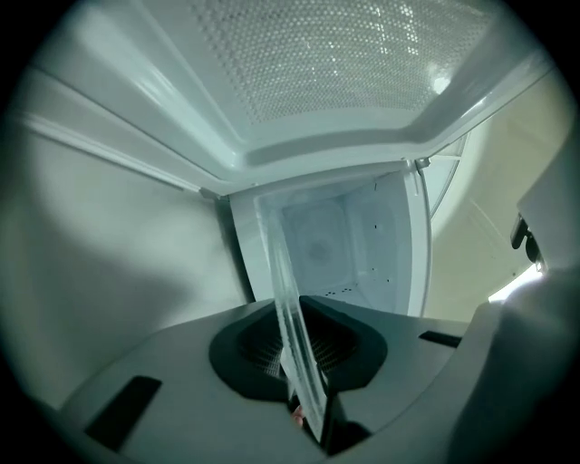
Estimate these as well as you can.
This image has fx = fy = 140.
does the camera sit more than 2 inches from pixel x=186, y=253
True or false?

True.

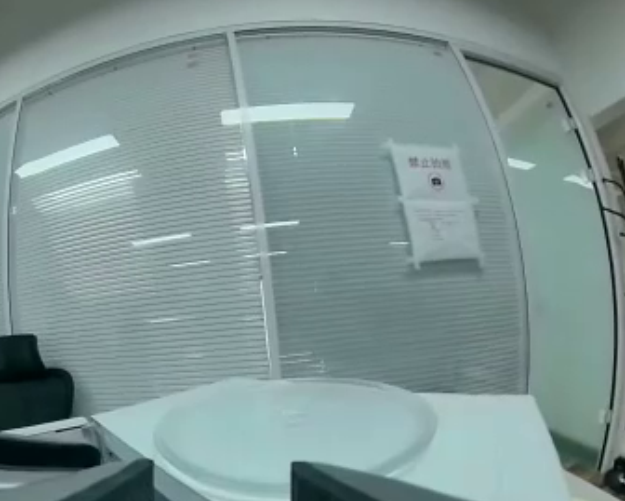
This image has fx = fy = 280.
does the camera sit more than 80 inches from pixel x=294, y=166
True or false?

False.

